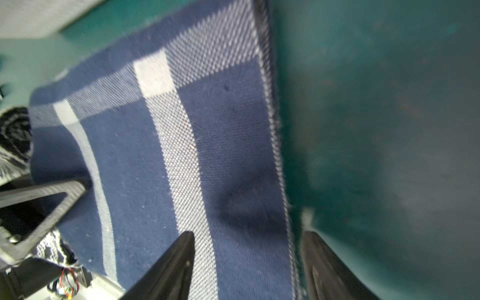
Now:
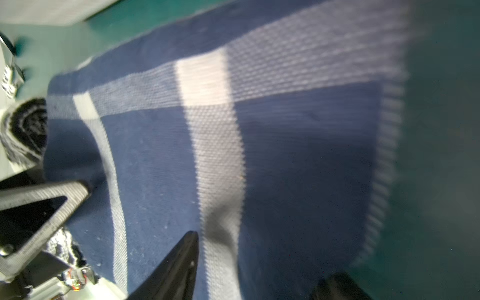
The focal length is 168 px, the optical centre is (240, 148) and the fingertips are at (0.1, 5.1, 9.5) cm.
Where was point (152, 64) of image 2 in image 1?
[117, 67]
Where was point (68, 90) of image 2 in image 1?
[48, 100]
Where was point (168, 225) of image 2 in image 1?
[145, 205]
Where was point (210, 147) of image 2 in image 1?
[166, 127]
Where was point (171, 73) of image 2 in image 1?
[132, 73]
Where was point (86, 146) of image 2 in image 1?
[69, 150]
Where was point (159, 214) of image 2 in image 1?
[137, 196]
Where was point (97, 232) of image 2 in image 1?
[85, 229]
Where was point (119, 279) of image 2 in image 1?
[109, 270]
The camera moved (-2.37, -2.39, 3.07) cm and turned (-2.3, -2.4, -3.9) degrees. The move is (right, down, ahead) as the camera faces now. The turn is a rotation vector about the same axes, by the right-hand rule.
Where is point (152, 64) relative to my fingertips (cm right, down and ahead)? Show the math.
In image 1: (117, 67)
Lens distortion: small, but non-square pixels can throw off triangulation
Depth ≈ 9.1 cm
Right of the camera ≈ -4.7 cm
Down from the camera ≈ -4.2 cm
From the fingertips = (right, down, depth) − fingertips = (-4.7, -4.2, 9.1) − (0.1, 5.1, 9.5) = (-4.8, -9.3, -0.4) cm
Between the fingers? no
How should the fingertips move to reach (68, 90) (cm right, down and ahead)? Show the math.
In image 1: (48, 100)
Lens distortion: small, but non-square pixels can throw off triangulation
Depth ≈ 15.6 cm
Right of the camera ≈ -16.0 cm
Down from the camera ≈ -5.1 cm
From the fingertips = (right, down, depth) − fingertips = (-16.0, -5.1, 15.6) − (0.1, 5.1, 9.5) = (-16.1, -10.2, 6.1) cm
Between the fingers? no
